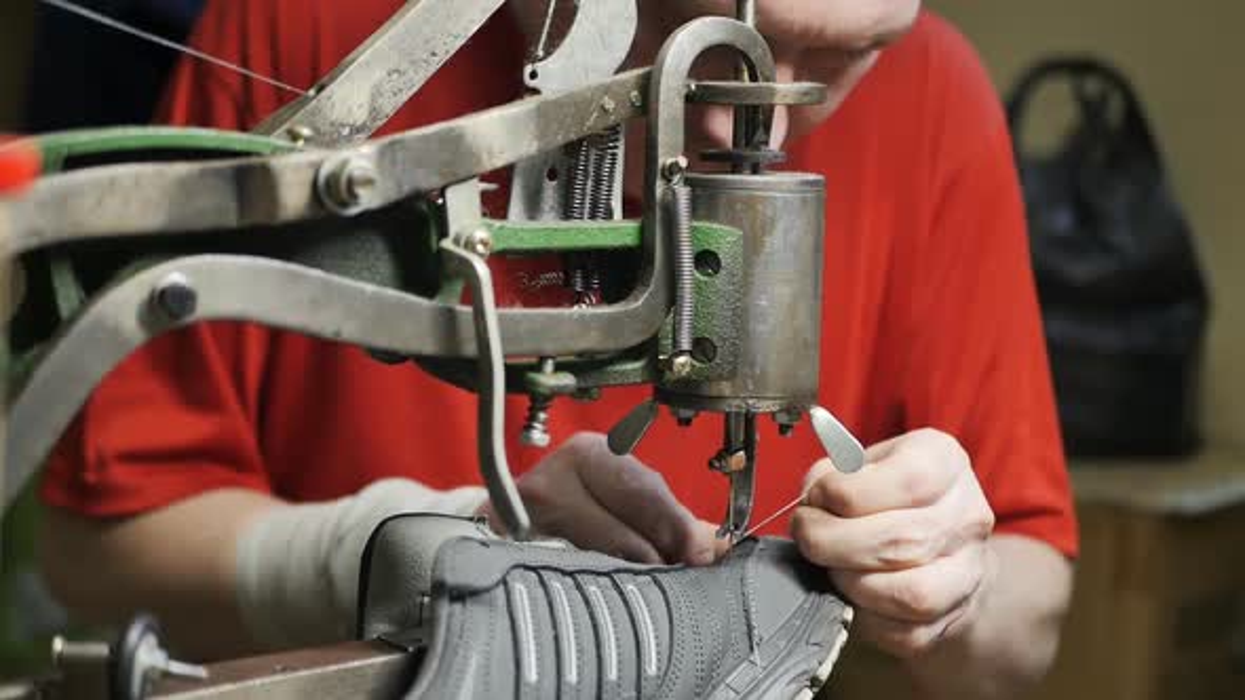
Q: Quick one: depth of the black bag?
[A] 5.48 m
[B] 1.31 m
[C] 2.68 m
[D] 0.64 m
A: C
Q: So which is further, point (954,389) or the coil spring at (591,203)?
[A] point (954,389)
[B] the coil spring at (591,203)
A: A
Q: Point (954,389) and the metal cylinder housing at (762,294): distance?
[A] 0.42 m
[B] 0.85 m
A: A
Q: whats closer to the camera the metal cylinder housing or point (927,251)
[A] the metal cylinder housing
[B] point (927,251)
A: A
